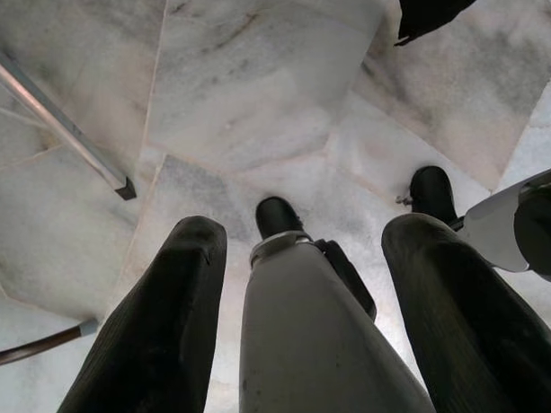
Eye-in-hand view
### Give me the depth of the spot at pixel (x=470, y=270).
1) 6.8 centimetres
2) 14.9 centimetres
1

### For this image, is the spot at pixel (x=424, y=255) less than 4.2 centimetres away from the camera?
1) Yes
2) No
2

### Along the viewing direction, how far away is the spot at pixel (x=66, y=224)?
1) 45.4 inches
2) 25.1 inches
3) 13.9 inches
2

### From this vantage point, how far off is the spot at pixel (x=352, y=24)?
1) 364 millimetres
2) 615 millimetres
2

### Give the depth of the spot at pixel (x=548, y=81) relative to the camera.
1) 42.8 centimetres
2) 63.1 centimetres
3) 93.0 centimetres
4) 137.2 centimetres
2

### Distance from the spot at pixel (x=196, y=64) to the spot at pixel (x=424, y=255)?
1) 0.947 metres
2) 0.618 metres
2

